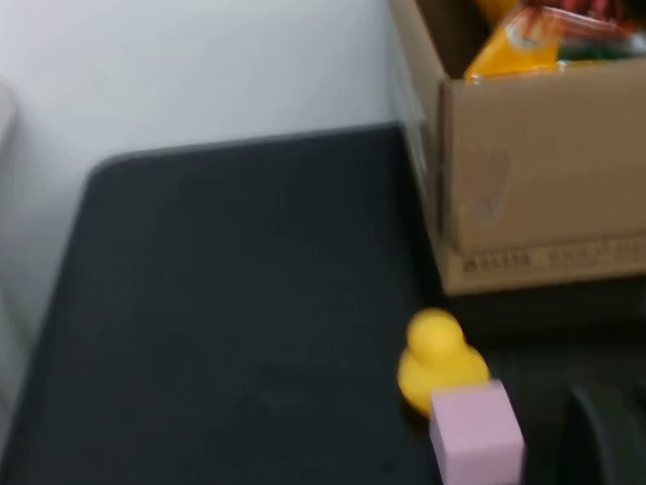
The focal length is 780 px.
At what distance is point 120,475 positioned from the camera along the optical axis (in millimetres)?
400

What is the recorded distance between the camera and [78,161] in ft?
2.174

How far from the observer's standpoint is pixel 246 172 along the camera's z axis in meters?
0.619

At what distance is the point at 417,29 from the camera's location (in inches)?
18.00

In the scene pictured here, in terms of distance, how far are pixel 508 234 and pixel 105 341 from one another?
253 mm

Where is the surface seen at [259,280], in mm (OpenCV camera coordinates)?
(-42, 25, 513)

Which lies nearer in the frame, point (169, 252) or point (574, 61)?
point (574, 61)

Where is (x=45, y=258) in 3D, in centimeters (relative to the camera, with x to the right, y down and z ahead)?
(-25.9, 1.5, 72.9)

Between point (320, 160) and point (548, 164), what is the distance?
232mm

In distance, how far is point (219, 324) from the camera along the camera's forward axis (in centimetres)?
48.2

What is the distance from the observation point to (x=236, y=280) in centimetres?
51.5

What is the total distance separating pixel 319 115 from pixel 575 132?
276 millimetres

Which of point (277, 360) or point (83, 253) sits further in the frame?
point (83, 253)

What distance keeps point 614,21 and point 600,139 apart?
0.061m

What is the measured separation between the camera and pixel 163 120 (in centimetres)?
64.4

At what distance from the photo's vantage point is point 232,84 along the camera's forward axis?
0.628 metres

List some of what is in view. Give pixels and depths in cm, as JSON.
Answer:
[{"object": "pink cube", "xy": [476, 437], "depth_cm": 36.8}]
